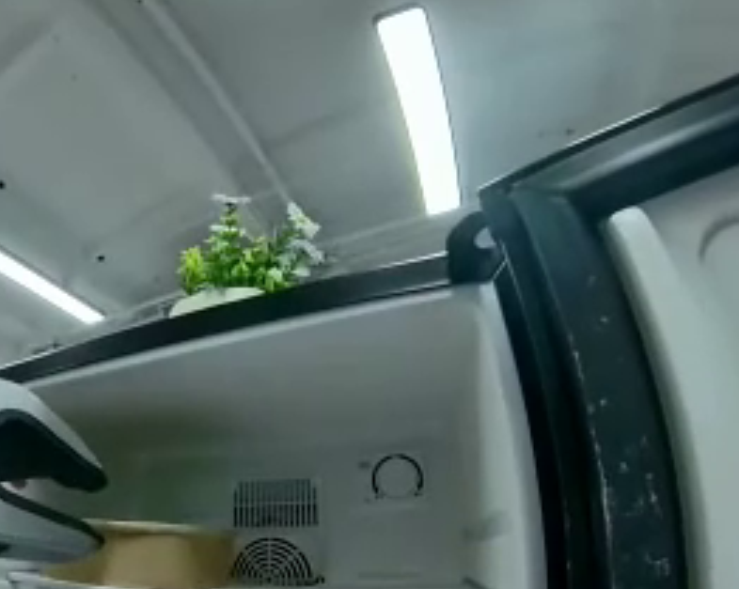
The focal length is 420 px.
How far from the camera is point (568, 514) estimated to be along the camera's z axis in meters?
0.141

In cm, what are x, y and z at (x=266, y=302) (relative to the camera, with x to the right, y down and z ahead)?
(-5.9, 0.4, 25.3)

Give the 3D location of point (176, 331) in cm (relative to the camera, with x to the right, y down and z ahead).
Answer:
(-11.9, 1.9, 25.2)

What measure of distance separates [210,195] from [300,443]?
2.960 meters

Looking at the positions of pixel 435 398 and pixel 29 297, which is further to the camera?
pixel 29 297

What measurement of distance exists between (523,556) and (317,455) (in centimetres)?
26.1

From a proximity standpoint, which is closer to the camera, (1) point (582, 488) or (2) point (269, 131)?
(1) point (582, 488)

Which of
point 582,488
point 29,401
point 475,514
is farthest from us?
point 475,514

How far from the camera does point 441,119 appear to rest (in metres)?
2.050

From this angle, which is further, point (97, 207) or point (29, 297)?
point (29, 297)

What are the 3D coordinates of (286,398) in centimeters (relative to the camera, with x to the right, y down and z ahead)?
(-6.0, 7.7, 31.6)

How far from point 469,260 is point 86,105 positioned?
280.6 centimetres

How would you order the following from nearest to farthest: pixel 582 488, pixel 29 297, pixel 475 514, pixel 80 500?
1. pixel 582 488
2. pixel 475 514
3. pixel 80 500
4. pixel 29 297

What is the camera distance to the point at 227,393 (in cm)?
29.9

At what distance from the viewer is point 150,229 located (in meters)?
3.109

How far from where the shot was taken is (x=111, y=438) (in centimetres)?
34.9

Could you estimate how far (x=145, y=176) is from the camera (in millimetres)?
2726

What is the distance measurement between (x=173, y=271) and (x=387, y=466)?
142.87 inches

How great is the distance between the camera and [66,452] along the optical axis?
0.200 metres

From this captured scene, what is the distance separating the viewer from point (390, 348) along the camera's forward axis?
0.878 ft

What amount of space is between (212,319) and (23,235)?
3382 millimetres

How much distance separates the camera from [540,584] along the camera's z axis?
0.161 metres

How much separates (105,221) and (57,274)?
0.637m
